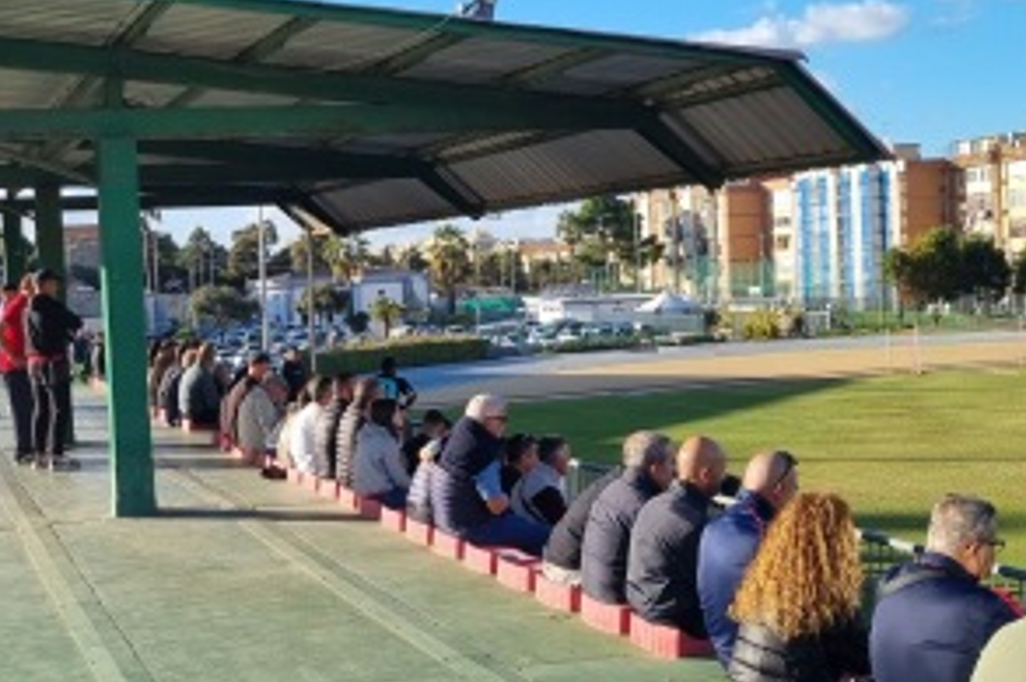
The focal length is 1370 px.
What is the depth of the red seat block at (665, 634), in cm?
622.9
